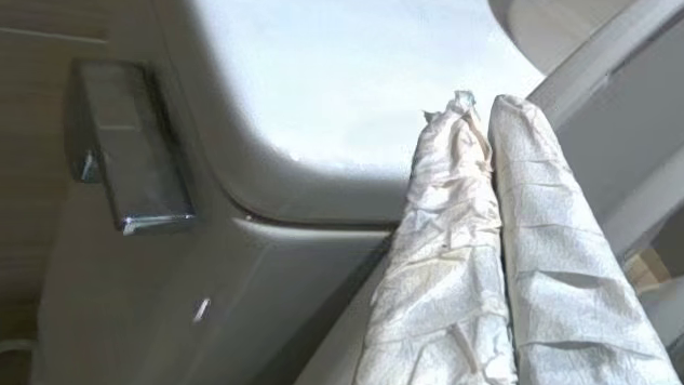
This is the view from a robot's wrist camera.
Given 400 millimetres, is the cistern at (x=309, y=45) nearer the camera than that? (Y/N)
Y
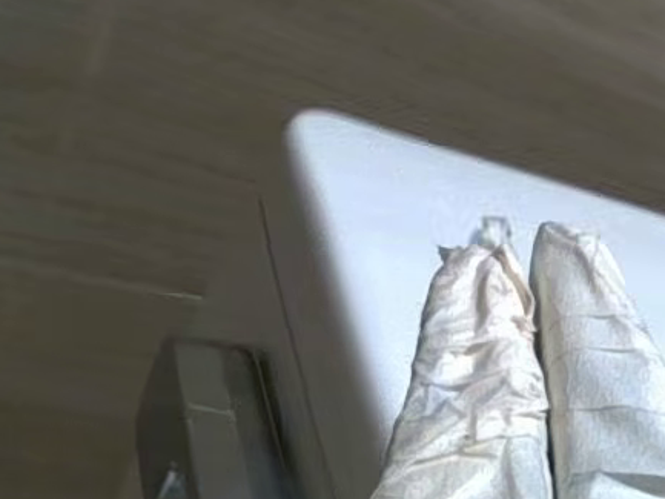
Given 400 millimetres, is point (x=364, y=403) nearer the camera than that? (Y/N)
Y
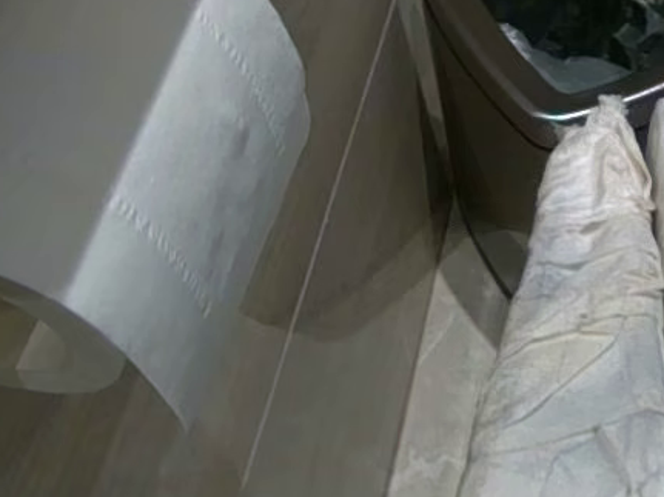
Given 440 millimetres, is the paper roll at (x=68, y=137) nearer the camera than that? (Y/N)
Y
